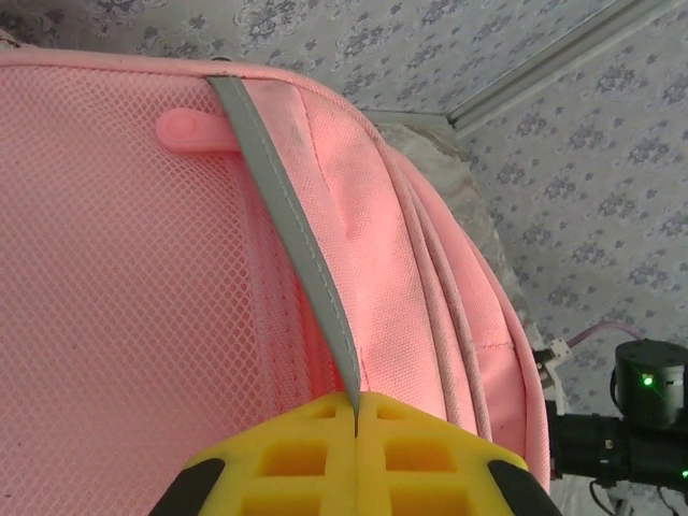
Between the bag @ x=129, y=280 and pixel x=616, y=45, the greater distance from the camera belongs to pixel x=616, y=45.
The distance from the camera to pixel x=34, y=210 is 10.9 cm.
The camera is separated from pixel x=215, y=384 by 11.5 cm.
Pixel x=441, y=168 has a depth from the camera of 65.1 cm.
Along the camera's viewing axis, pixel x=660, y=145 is 59.3 cm out.
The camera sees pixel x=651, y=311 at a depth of 64.3 cm.
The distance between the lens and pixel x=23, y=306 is 10.4 cm.
